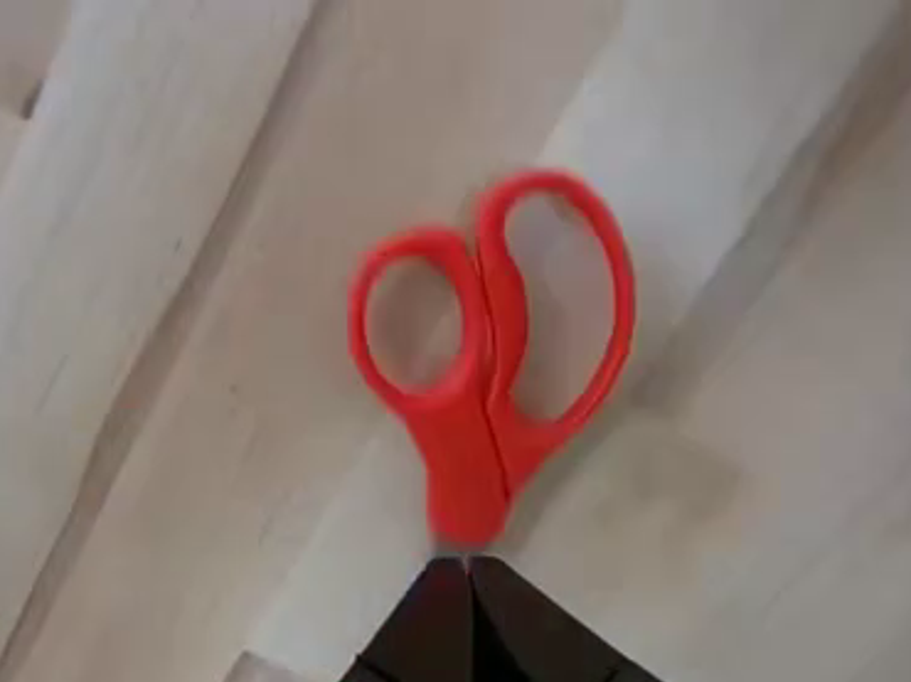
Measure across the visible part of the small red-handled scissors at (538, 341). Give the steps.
Real size ≈ 5.5 cm
Edges: (391, 409), (633, 299)
Size in pixels = √((633 - 391)² + (409 - 299)²) = 266 px
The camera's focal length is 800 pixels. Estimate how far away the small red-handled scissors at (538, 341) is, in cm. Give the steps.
Distance = focal length · real size / size in pixels = 800 · 5.5 / 266 = 16.5 cm
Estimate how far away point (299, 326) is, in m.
0.164
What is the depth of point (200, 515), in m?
0.177
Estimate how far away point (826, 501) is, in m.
0.182
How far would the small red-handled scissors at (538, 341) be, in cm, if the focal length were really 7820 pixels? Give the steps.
Distance = focal length · real size / size in pixels = 7820 · 5.5 / 266 = 161.7 cm
